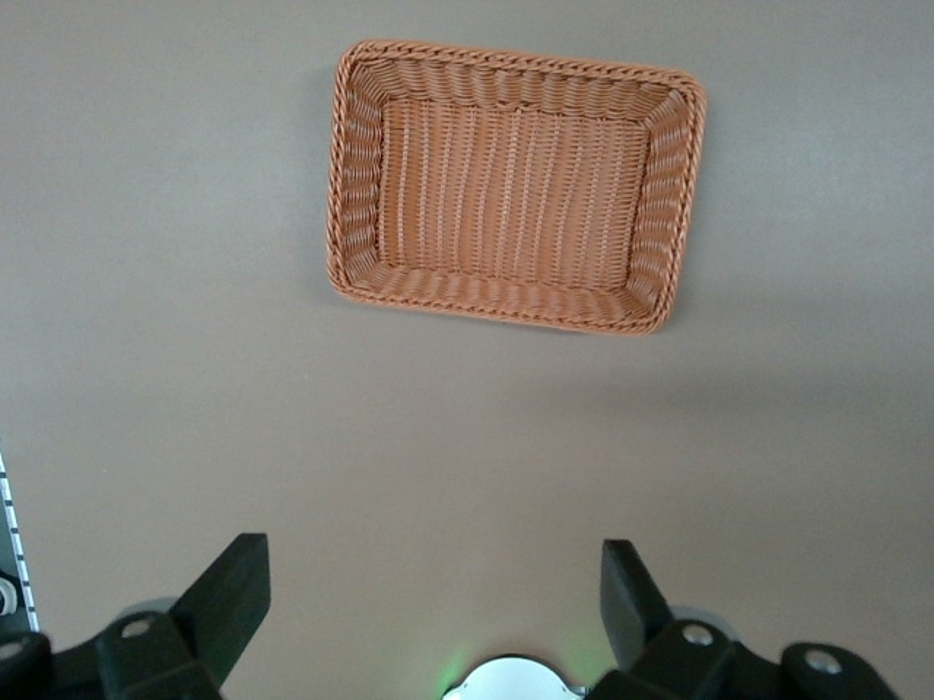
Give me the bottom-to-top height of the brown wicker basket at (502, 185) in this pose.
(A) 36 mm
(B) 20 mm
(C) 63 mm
C
